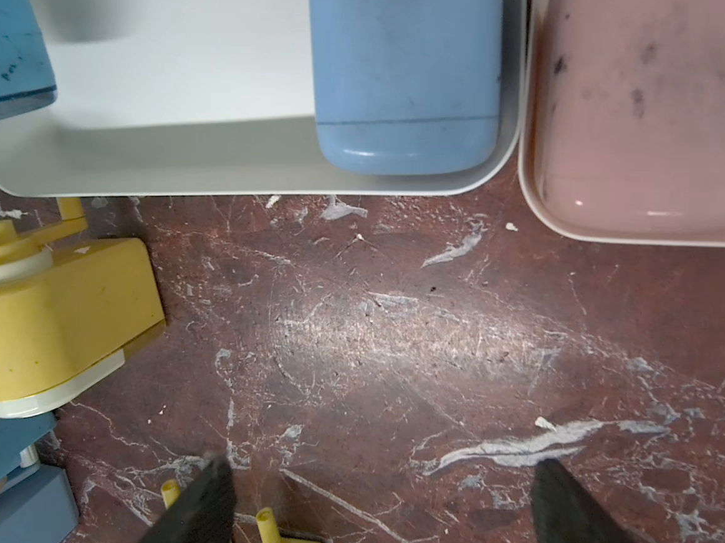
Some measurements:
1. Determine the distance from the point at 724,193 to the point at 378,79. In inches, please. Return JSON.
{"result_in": 3.6}
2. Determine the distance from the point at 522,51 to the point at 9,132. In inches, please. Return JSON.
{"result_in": 10.5}
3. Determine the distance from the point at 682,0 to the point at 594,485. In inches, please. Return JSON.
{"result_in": 8.6}
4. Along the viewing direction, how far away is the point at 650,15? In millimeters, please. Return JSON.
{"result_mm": 90}
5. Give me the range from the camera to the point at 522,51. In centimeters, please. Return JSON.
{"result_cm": 13.2}
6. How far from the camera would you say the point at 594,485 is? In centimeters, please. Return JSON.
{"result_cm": 22.5}
